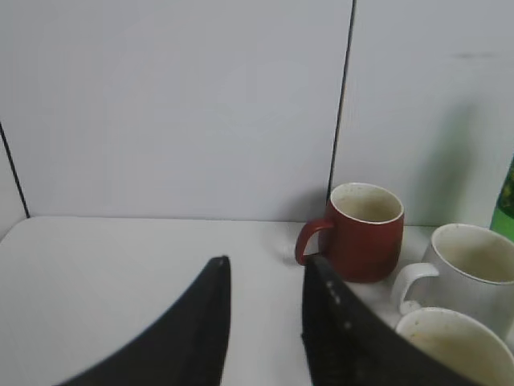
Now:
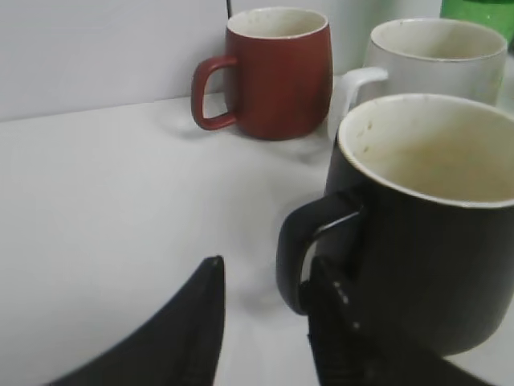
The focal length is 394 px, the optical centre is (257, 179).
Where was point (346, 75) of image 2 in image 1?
[408, 267]
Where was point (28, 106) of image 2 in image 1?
[178, 211]
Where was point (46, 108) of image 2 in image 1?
[189, 214]
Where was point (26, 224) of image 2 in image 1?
hidden
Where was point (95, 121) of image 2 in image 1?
[222, 233]
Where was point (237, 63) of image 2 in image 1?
[333, 227]
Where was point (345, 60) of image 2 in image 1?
[417, 217]
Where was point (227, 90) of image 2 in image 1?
[321, 238]
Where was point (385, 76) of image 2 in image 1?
[437, 274]
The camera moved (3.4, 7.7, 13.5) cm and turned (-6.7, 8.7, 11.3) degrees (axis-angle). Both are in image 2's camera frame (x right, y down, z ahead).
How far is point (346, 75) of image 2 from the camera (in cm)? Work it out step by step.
In image 1: (408, 267)
Lens distortion: small
Without the rotation = (408, 267) rotated by (6.7, -8.7, -11.3) degrees = (350, 193)
Parallax in y = 193 - 75 = 118 px
Pixels from centre = 193 - 179 = 14 px
Depth = (focal length * move down - pixels from centre * move ahead) / parallax = (394 * 7.7 - 14 * 13.5) / 118 = (3033.8 - 189) / 118 = 2844.8 / 118 = 24.1 cm
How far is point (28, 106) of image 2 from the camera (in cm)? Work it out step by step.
In image 1: (178, 211)
Lens distortion: small
Without the rotation = (178, 211) rotated by (6.7, -8.7, -11.3) degrees = (118, 187)
Parallax in x = 118 - 28 = 90 px
Pixels from centre = 118 - 257 = -139 px
Depth = (focal length * move right - pixels from centre * move ahead) / parallax = (394 * 3.4 - (-139) * 13.5) / 90 = (1339.6 - (-1876.5)) / 90 = 3216.1 / 90 = 35.7 cm
